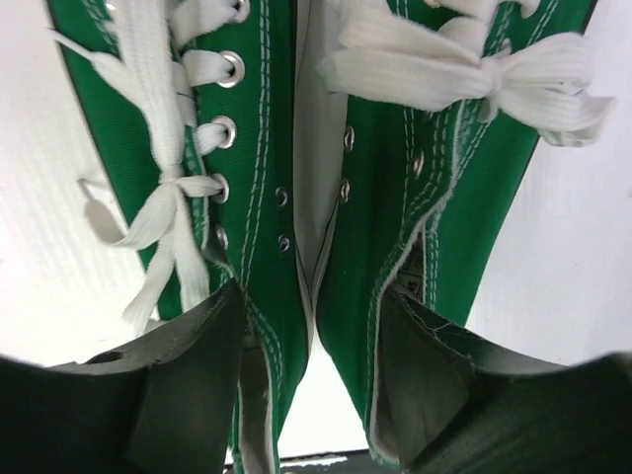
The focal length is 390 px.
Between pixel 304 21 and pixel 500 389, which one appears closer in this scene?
pixel 500 389

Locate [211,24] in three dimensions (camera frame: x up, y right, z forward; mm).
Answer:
(62, -30, 110)

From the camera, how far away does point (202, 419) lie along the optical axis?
0.089 m

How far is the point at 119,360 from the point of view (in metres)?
0.071

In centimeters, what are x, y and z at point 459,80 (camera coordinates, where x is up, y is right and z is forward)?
(4.1, 3.7, 10.0)

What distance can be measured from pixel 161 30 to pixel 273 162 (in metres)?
0.049

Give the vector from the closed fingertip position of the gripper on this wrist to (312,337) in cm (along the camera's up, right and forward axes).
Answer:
(-3.4, 0.0, 4.8)

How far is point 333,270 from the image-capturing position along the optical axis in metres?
0.158

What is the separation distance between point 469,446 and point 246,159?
0.316 ft

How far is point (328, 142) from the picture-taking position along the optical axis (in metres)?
0.169

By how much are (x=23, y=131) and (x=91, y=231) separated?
51 mm

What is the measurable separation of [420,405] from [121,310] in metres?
0.167

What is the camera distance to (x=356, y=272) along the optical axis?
14.1 centimetres

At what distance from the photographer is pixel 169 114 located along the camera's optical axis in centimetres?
11.4

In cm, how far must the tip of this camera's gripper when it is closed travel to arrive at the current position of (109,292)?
11.5

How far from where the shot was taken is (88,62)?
5.00 inches

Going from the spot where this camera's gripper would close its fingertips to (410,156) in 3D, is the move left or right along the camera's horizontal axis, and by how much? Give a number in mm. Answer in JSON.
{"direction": "right", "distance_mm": 30}

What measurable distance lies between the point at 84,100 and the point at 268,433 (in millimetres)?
136

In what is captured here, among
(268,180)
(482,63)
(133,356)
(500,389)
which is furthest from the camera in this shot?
(268,180)

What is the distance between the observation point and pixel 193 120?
117 mm

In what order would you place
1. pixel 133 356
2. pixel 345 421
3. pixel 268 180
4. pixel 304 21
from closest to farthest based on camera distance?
pixel 133 356
pixel 268 180
pixel 304 21
pixel 345 421

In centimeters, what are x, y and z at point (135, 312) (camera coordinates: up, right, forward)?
(-2.8, -6.8, 14.5)

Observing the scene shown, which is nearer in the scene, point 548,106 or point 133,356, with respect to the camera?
point 133,356

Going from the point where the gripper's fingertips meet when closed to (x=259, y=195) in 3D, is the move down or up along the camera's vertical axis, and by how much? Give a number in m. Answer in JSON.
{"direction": "up", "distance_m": 0.031}

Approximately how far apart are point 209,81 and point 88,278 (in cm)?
13.4

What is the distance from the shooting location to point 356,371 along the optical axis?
0.478ft

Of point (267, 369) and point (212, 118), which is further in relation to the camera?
point (267, 369)
